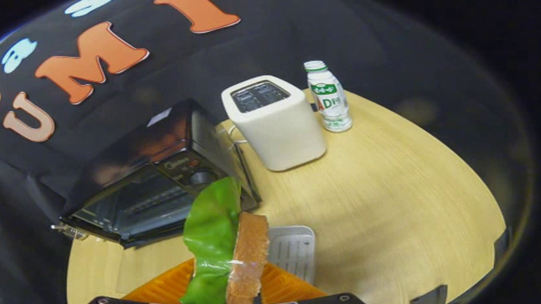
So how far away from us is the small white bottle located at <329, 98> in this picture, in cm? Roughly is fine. 38 centimetres
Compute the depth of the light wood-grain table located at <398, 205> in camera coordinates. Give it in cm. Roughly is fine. 26 centimetres
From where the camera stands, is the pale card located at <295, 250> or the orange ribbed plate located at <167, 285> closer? the orange ribbed plate
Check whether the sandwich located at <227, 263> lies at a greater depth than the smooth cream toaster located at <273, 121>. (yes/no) no
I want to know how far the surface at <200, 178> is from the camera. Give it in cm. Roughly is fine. 25 centimetres
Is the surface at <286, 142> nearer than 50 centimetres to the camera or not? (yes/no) yes
